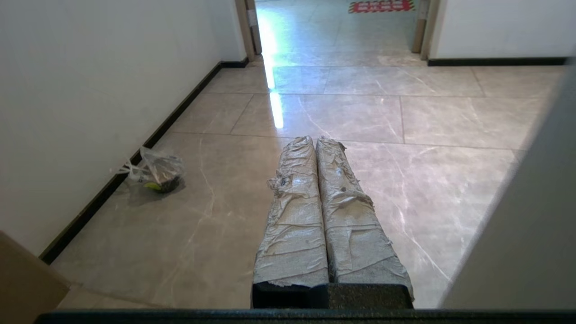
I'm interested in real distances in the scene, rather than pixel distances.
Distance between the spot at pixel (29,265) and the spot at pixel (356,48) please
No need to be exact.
~7 feet

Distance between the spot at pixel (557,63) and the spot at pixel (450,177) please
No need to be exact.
~4 feet

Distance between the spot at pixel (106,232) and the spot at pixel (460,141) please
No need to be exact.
~5 feet

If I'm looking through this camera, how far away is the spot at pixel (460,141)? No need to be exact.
~4 feet

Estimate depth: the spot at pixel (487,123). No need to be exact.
~4 feet

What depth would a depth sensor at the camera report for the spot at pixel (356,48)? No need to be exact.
~7 feet

